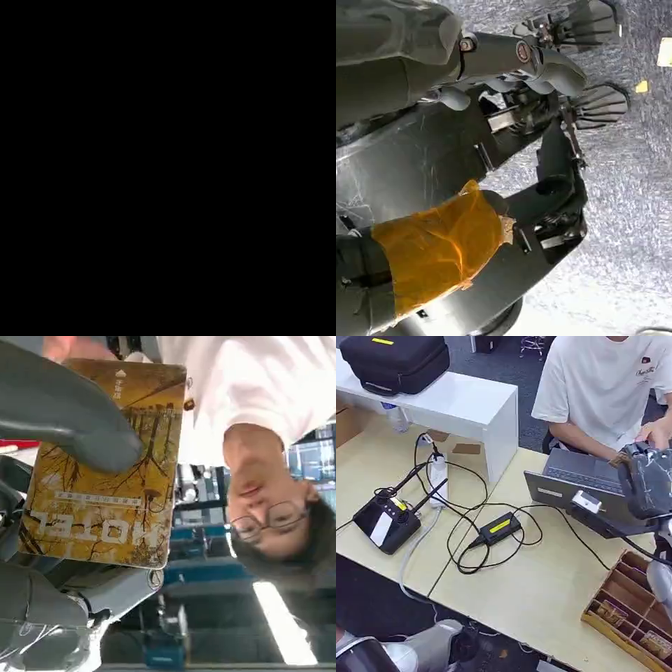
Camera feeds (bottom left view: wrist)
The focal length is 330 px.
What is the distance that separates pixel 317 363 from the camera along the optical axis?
64.3cm

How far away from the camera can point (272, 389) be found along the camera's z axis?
66.6 centimetres

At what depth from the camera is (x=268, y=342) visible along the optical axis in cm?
63.7

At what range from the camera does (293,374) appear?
65.5 cm

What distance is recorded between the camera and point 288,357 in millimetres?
642

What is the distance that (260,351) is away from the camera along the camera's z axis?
645 millimetres
